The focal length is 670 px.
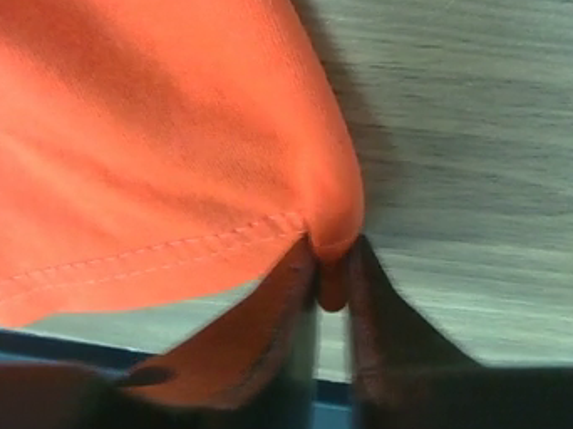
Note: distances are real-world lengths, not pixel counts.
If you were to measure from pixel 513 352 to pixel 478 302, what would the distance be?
0.030 meters

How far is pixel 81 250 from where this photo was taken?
0.162 metres

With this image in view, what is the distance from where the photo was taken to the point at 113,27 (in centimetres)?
11.0

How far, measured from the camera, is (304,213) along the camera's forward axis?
13.7cm

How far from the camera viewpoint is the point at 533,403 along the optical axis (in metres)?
0.032

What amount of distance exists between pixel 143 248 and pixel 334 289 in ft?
0.147

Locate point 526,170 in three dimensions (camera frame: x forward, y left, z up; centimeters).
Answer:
(12.1, -4.5, 0.8)

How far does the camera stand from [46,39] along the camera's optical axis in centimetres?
11.1

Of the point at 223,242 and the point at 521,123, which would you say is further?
the point at 223,242

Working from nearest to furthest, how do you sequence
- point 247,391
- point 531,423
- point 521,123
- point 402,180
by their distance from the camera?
point 531,423 → point 247,391 → point 521,123 → point 402,180

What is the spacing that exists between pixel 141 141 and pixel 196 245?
3.4cm

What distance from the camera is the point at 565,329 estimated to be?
0.551 feet

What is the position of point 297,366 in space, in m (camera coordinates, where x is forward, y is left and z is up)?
(0.114, -0.002, -0.025)

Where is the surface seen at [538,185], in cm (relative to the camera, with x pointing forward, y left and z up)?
(12.3, -4.9, 0.6)

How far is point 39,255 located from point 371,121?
0.091 metres

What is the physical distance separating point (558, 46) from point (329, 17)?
0.036m

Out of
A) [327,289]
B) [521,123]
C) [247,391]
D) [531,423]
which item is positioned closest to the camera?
[531,423]

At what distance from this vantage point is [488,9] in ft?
0.308

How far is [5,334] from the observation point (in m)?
0.265

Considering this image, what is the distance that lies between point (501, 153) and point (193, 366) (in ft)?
0.228

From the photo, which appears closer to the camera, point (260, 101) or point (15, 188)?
point (260, 101)

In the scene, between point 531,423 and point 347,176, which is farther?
point 347,176

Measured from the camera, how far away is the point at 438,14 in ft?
0.318
